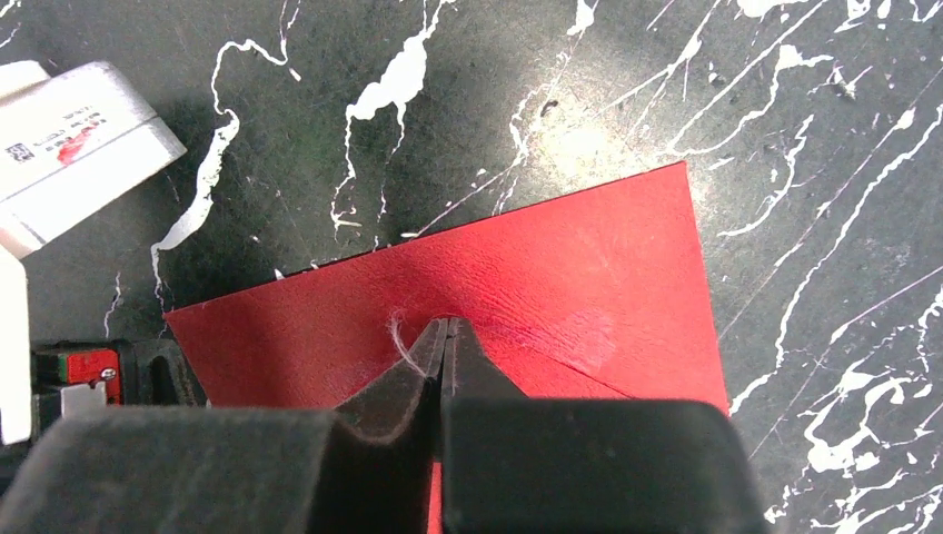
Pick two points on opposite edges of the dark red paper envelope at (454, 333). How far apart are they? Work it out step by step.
Real size ≈ 16.5 cm
Edge pixels: (201, 381), (707, 287)
Size in the image = √((707 − 201)² + (381 − 287)²) = 515 px
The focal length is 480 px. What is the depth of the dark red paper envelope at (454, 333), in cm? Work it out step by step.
Distance from the camera = focal length × real size / size in the image = 480 × 16.5 / 515 = 15.4 cm
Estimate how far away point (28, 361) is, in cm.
8.7
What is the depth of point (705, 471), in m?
0.031
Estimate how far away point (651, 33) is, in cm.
12.6
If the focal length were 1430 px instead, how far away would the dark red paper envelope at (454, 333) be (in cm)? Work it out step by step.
Distance from the camera = focal length × real size / size in the image = 1430 × 16.5 / 515 = 45.8 cm
